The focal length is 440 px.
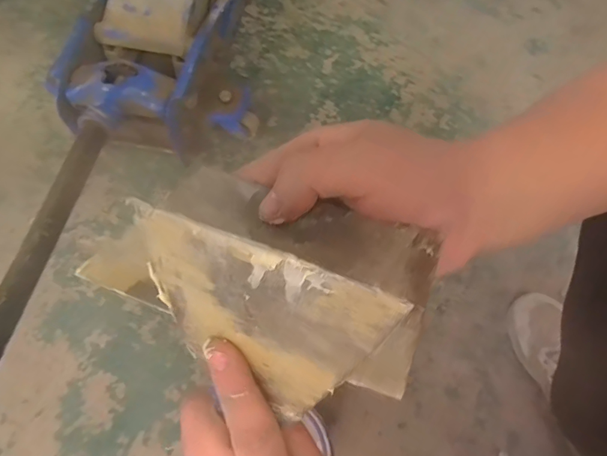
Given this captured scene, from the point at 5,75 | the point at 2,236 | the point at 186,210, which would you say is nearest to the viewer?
the point at 186,210

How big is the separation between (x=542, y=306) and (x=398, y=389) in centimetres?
61.6

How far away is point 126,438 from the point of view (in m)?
0.629

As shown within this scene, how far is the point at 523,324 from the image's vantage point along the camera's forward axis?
26.75 inches

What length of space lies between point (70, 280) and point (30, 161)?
22.2cm

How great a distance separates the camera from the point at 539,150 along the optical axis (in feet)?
0.782

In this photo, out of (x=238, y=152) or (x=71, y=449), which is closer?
(x=71, y=449)

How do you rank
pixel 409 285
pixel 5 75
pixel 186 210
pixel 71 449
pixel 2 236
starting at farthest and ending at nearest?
pixel 5 75, pixel 2 236, pixel 71 449, pixel 186 210, pixel 409 285

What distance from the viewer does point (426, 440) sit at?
66.6 cm

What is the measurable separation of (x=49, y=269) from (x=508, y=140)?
682 millimetres

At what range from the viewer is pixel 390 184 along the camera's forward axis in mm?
196

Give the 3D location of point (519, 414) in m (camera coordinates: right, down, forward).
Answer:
(0.330, 0.286, 0.679)

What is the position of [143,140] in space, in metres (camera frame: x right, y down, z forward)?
(-0.252, -0.137, 0.698)

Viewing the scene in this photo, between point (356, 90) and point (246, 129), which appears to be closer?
point (246, 129)

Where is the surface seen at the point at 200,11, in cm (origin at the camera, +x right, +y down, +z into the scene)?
(-15.9, -33.6, 68.9)

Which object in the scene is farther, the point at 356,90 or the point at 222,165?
the point at 356,90

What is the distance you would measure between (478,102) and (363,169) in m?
0.765

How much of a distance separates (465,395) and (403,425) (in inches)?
4.17

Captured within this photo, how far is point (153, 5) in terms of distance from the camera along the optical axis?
671 mm

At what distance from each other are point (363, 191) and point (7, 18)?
99.8 centimetres

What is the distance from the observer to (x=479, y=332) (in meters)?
0.716

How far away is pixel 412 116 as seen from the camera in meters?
0.817

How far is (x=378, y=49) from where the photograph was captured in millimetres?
879
